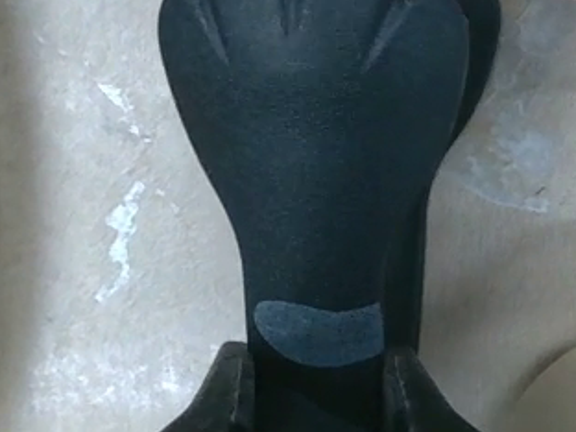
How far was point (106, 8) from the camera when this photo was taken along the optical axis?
0.172 meters

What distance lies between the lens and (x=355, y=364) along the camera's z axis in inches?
5.11

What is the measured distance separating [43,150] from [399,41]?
0.334 feet

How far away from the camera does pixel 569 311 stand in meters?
0.169

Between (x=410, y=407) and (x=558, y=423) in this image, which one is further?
(x=558, y=423)

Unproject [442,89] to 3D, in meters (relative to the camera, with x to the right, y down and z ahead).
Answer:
(0.022, -0.017, 0.111)

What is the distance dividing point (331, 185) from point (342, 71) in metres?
0.017

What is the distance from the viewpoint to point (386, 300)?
128 mm

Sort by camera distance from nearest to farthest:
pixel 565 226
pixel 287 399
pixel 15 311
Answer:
1. pixel 287 399
2. pixel 565 226
3. pixel 15 311

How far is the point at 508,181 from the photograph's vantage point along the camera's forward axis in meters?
0.165

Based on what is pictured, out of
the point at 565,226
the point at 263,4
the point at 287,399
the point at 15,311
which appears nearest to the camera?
the point at 263,4

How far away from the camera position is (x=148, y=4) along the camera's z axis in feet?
0.558

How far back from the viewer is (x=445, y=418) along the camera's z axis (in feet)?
0.343

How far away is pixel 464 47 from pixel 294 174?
0.030 meters

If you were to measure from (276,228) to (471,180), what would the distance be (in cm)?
6.1

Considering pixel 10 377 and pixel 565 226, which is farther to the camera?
pixel 10 377

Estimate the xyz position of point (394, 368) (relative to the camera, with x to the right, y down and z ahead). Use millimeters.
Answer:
(18, 25, 130)

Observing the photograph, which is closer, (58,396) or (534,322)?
(534,322)

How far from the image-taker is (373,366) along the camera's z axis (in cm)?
13.1

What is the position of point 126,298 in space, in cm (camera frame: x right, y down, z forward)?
(-3.7, 1.9, 18.7)

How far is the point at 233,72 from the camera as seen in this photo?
0.113 m

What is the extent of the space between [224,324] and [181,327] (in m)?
0.010

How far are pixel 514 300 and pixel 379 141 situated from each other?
73 millimetres
